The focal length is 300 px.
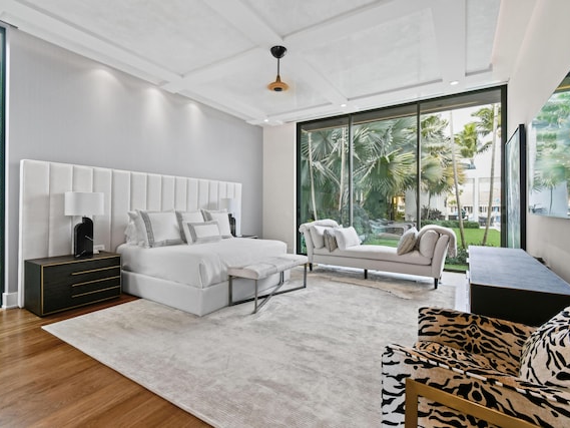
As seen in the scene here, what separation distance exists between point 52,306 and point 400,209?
205 inches

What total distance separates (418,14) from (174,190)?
3839 mm

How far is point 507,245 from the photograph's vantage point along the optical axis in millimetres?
4403

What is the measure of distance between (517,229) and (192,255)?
372 centimetres

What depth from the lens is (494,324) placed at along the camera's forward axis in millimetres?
1463

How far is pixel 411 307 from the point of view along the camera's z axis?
3378 millimetres

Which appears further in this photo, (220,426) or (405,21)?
(405,21)

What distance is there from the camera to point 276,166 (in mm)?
6786

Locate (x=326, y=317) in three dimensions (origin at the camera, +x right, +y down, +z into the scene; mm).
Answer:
(407, 1033, 3037)

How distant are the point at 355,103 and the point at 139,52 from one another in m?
3.47

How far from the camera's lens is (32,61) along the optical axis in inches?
128

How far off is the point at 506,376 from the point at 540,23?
339 cm

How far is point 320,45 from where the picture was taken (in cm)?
347

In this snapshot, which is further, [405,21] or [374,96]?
[374,96]

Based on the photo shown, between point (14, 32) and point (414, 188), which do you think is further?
point (414, 188)

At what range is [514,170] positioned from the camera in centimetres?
361

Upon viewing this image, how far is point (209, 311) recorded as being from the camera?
303 centimetres

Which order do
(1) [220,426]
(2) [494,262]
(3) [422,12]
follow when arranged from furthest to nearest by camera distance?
1. (3) [422,12]
2. (2) [494,262]
3. (1) [220,426]

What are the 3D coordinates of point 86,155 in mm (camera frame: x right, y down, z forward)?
(-2548, -746, 3789)

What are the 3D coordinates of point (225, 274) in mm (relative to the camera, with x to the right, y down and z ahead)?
(-644, 650, 3248)

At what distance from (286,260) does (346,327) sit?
121cm

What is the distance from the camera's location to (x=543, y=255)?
278 centimetres

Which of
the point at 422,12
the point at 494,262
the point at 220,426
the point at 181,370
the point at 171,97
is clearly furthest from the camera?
the point at 171,97
